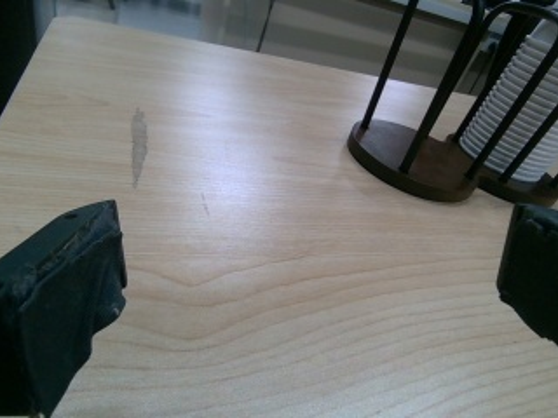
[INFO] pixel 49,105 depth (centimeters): 23.6
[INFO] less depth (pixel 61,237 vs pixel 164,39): pixel 61,237
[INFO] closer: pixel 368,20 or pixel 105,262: pixel 105,262
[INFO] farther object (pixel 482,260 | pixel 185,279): pixel 482,260
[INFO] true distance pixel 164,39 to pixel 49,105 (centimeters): 20.8
